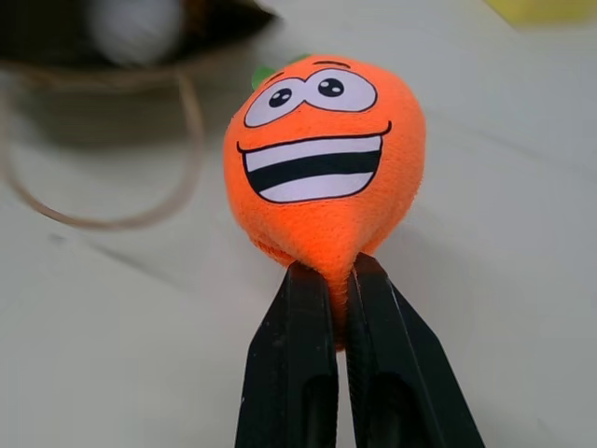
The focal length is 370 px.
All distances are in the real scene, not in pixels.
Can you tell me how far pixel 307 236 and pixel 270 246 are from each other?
0.067 feet

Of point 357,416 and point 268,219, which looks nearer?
point 357,416

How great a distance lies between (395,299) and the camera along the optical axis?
0.246 feet

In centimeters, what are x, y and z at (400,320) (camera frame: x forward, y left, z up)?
(6.9, -2.0, -1.8)

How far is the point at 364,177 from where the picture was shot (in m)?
0.10

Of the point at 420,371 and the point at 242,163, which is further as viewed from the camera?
the point at 242,163

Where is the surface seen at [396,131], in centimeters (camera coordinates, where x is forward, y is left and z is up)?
(10.4, -3.0, 2.6)

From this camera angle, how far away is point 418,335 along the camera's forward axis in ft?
0.22

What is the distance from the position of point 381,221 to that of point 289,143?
0.03m

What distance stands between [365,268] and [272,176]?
0.04m

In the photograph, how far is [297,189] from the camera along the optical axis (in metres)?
0.10

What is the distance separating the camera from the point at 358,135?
0.10 m

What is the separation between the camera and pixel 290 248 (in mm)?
92

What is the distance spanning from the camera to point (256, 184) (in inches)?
4.03

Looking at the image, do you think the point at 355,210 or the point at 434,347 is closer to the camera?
the point at 434,347

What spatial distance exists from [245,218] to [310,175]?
0.079ft

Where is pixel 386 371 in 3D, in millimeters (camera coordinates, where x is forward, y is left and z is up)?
(61, -16, -25)

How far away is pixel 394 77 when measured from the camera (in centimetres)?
12.1

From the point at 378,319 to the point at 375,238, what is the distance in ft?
0.11

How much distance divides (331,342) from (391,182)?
2.00 inches

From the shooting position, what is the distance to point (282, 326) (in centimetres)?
7.0
